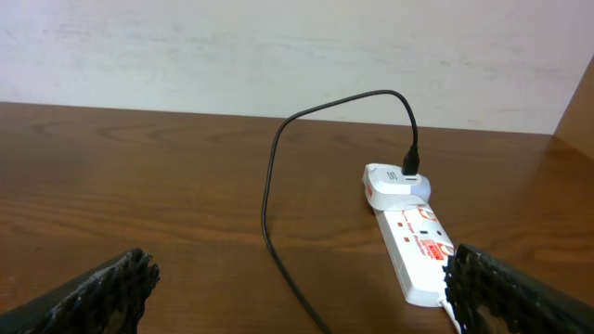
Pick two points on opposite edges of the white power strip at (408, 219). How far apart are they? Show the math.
True size ~ 15.8 cm
Opposite edges: (388, 165), (442, 306)
Apparent size = sqrt((442 - 388)**2 + (306 - 165)**2) = 151 px
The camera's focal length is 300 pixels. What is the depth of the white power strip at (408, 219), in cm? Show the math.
Depth = focal length * true size / apparent size = 300 * 15.8 / 151 = 31.4 cm
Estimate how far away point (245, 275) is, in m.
0.284
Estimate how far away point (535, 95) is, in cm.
57.0
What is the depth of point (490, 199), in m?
0.408
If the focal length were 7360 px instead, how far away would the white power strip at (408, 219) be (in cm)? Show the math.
Depth = focal length * true size / apparent size = 7360 * 15.8 / 151 = 770.1 cm
